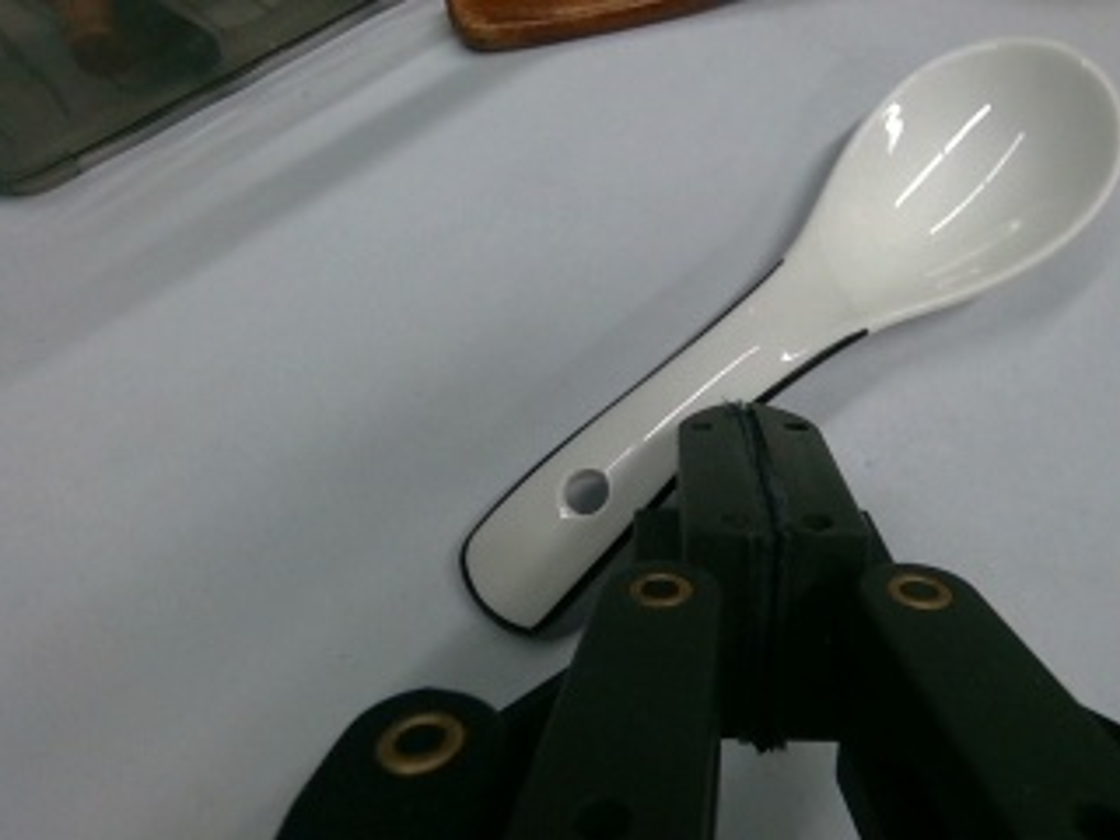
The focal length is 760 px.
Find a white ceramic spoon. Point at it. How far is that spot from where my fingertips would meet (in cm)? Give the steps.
Where the fingertips would meet: pixel (739, 470), depth ~ 11.4 cm
White ceramic spoon: pixel (915, 194), depth ~ 13.1 cm
Forward = object depth - fingertip depth = 13.1 - 11.4 = 1.7 cm
Right of the fingertips ~ 3.2 cm
Down from the fingertips ~ -4.7 cm
Distance = sqrt(forward**2 + right**2 + down**2) = sqrt(1.7**2 + 3.2**2 + (-4.7)**2) = 5.9 cm
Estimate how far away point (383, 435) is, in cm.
11.8
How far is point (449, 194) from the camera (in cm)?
13.9
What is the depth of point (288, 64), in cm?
14.9
